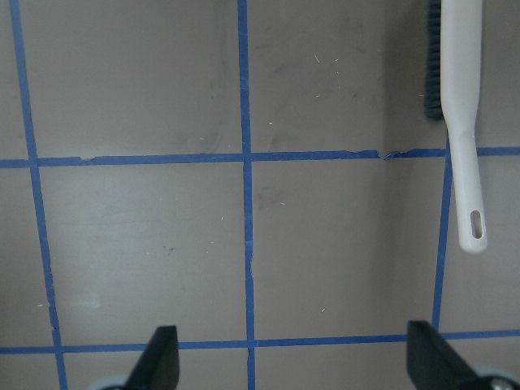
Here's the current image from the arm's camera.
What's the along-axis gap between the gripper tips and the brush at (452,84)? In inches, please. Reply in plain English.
In the pointing direction, the distance still to close between the jaws and the brush at (452,84) is 9.0 inches.
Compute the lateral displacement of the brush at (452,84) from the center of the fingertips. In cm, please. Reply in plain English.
Laterally, the brush at (452,84) lies away from the gripper tips by 17.3 centimeters to the right.
